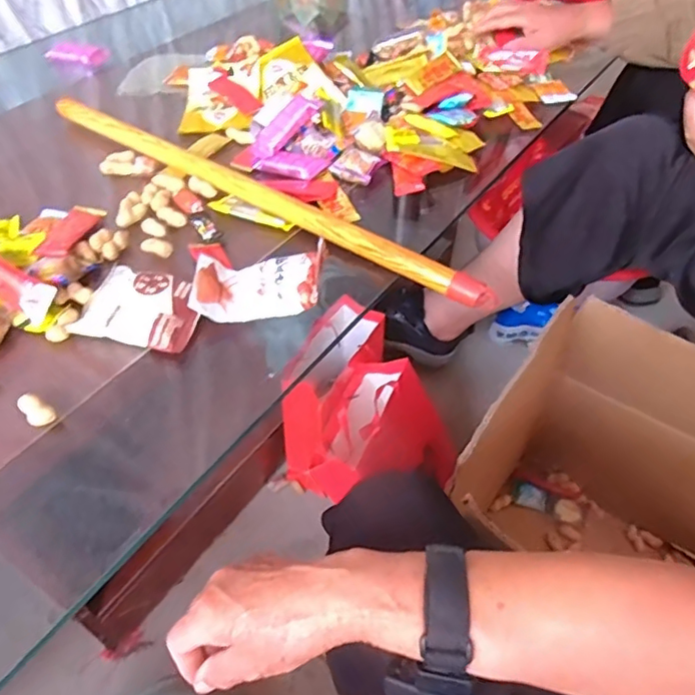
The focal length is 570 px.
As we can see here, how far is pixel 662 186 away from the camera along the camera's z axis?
0.636 meters

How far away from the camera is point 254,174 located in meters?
0.688

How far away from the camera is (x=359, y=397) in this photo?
2.717 feet

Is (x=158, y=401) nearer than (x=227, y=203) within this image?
No

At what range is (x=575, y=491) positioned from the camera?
0.906m

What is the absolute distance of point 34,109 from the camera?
961mm

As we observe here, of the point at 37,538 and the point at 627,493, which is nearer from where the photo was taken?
the point at 627,493

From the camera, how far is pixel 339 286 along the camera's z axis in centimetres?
102.4

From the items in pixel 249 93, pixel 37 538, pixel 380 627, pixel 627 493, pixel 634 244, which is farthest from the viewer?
pixel 37 538

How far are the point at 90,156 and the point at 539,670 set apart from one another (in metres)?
1.099

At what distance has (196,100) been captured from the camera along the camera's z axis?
781mm

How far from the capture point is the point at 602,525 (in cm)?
88.9

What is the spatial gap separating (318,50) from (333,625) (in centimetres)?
76.6

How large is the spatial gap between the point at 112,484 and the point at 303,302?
1.368 m

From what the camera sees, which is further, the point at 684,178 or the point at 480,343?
the point at 480,343

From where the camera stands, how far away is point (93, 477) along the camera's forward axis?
5.181 feet

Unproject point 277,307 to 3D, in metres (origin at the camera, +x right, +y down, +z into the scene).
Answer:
(-0.063, -0.036, 0.513)

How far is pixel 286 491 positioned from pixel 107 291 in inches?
20.42

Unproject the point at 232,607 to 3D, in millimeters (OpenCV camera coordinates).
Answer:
(-69, 157, 344)

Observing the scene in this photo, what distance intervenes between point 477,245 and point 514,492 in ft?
1.509

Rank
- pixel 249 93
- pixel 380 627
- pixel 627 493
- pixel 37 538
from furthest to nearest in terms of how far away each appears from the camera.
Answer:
1. pixel 37 538
2. pixel 627 493
3. pixel 249 93
4. pixel 380 627

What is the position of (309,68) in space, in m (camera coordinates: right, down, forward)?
(-0.051, -0.382, 0.781)

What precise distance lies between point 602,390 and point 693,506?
0.785 feet
